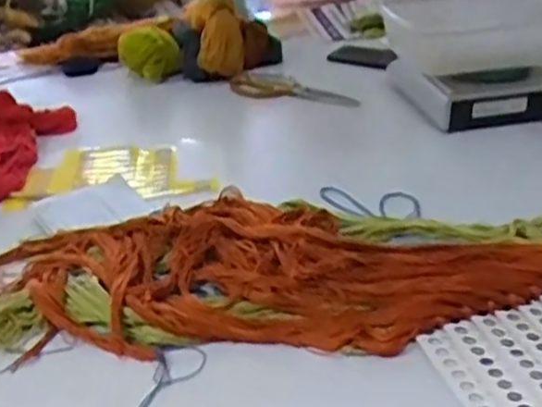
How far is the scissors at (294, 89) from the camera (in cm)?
112.7
